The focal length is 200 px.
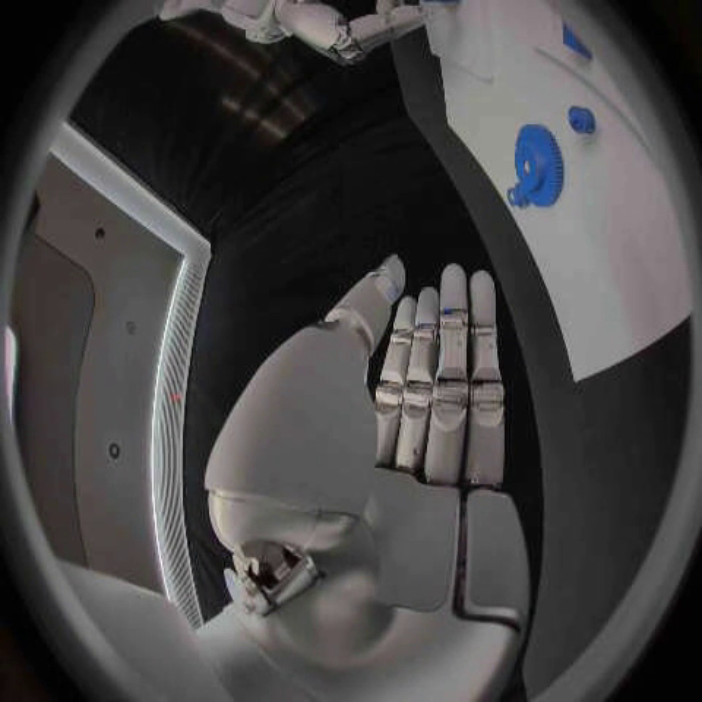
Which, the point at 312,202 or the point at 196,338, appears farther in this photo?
the point at 196,338

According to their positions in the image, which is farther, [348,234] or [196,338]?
[196,338]

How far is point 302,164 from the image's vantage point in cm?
100.1

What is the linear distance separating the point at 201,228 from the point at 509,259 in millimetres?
1871

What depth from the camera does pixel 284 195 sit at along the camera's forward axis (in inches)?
41.20

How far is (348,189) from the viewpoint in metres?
0.861

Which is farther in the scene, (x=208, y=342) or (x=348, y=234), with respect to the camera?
(x=208, y=342)

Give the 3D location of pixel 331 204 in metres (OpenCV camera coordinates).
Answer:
(-0.116, -0.592, 0.889)

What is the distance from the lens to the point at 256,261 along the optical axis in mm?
1052

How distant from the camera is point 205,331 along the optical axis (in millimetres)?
1199

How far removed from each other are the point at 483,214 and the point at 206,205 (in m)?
1.647

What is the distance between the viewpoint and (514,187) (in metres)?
0.134

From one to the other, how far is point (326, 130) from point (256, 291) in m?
0.843

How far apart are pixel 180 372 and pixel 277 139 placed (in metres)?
1.466

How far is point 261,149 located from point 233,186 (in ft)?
0.981

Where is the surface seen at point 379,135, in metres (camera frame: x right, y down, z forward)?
(0.137, -0.948, 0.838)

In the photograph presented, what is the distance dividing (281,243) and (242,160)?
1.828 feet

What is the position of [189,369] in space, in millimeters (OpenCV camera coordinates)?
(-1301, 110, 1250)

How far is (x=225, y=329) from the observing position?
1.086 metres

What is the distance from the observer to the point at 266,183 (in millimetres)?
1062

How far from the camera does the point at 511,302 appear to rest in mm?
265
